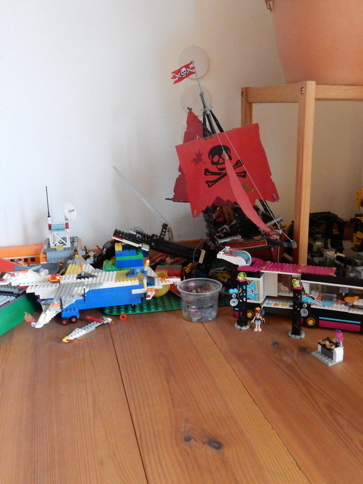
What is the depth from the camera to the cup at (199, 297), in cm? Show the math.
Edge pixels: (176, 286), (222, 286)
Actual size across the line of sight ≈ 9.7 cm
Apparent size = 222 − 176 = 46 px
Focal length ≈ 470 px
Distance = focal length × actual size ÷ apparent size = 470 × 9.7 ÷ 46 = 99.1 cm
